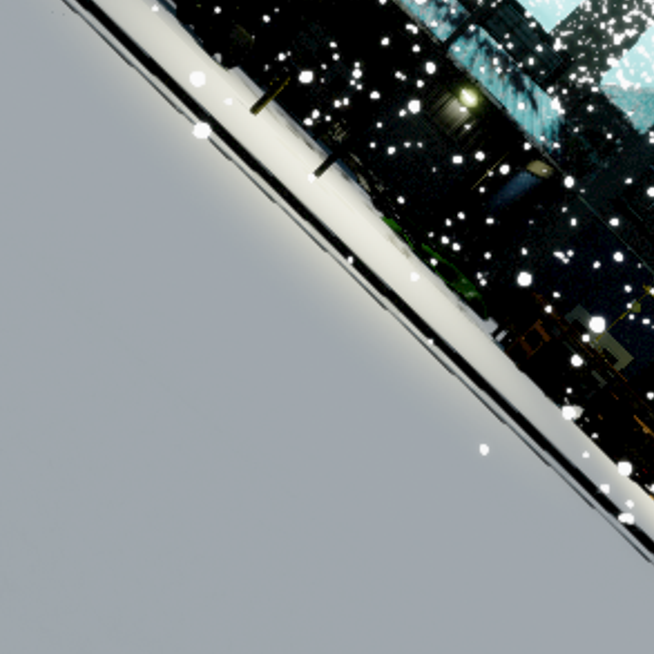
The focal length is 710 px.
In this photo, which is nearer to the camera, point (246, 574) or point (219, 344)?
point (246, 574)

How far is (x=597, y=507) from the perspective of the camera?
13.4 metres

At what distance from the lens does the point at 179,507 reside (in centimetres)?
377

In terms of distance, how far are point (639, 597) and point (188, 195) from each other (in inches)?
330

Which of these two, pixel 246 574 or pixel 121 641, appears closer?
pixel 121 641

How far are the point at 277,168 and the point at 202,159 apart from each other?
297 centimetres

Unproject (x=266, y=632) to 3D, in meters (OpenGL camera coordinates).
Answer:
(-0.28, -1.37, -3.66)

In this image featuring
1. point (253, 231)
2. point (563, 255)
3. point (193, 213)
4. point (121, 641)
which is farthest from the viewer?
point (563, 255)

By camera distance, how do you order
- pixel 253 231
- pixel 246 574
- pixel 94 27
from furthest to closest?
1. pixel 94 27
2. pixel 253 231
3. pixel 246 574

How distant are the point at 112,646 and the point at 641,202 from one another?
25391 mm

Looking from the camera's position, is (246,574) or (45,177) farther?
(45,177)

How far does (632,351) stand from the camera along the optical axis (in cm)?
2650

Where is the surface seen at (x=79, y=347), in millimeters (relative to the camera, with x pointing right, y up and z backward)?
(-1366, -81, -4029)

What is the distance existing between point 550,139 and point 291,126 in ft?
34.4

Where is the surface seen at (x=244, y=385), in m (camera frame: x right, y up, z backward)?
(-0.60, -0.38, -5.42)

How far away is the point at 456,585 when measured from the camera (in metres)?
5.90

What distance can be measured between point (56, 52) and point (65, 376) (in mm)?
5660

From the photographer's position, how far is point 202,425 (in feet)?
14.8

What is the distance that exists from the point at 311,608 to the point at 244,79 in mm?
20415

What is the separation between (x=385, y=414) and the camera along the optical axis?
769cm

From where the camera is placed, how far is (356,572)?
476 centimetres

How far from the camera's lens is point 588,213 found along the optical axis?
80.1 feet

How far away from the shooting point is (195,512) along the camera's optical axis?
3849 mm
